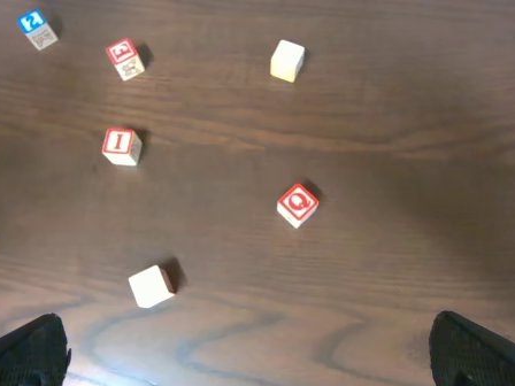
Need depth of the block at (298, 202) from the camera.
37.3 cm
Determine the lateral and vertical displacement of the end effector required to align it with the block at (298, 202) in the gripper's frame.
5.4 cm to the right, 8.2 cm down
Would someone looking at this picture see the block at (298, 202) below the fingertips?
no
